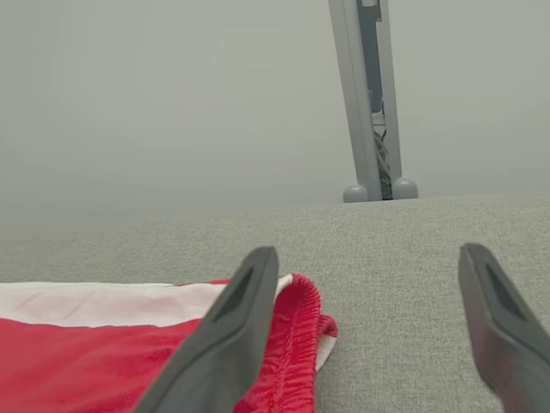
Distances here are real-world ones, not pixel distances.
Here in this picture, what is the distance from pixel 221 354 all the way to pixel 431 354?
0.170 m

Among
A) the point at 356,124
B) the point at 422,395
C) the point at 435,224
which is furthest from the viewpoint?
the point at 356,124

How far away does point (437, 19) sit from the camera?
0.561m

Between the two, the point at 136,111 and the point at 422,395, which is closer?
the point at 422,395

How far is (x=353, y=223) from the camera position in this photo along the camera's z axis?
356 millimetres

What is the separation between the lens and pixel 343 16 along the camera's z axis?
591 mm

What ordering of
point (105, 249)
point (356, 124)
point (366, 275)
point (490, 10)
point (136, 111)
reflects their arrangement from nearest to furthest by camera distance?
point (366, 275)
point (105, 249)
point (490, 10)
point (356, 124)
point (136, 111)

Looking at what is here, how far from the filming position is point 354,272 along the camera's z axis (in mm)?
293

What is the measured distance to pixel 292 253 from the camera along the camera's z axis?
332 mm

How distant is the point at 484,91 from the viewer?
0.584 metres

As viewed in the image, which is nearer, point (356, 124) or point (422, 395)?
point (422, 395)

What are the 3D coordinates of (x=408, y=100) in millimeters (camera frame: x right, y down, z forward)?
(188, -153, 621)

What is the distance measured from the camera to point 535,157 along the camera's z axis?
60.4cm

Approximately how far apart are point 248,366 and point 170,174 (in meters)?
0.698

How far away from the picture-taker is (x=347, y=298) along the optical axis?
271 millimetres

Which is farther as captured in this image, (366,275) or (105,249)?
(105,249)

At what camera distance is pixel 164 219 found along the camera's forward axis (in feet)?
1.450

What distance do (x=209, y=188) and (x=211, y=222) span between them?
348 millimetres

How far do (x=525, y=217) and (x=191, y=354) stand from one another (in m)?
0.308

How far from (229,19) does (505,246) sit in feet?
1.610

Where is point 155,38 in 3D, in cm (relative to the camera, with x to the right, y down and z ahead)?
(-16.1, -23.0, 66.4)

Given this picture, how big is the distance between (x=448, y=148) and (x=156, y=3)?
1.474 ft

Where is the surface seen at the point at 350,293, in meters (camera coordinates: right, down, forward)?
(0.047, 0.054, 0.274)
